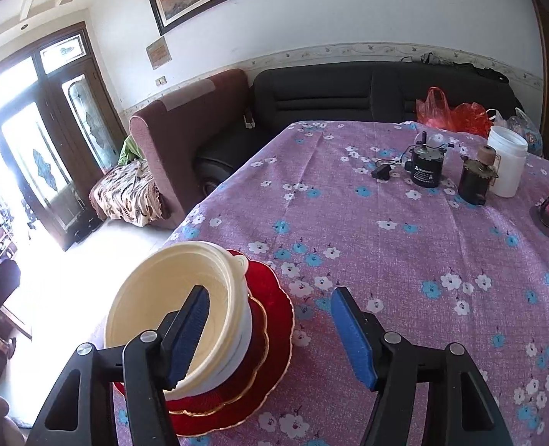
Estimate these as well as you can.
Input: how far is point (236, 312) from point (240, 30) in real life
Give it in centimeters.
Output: 198.3
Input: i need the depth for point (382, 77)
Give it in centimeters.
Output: 107.1
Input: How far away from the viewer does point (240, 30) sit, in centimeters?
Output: 136.1
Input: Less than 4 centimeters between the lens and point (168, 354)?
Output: no
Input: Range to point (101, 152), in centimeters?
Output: 238.4
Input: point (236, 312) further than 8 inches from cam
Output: no
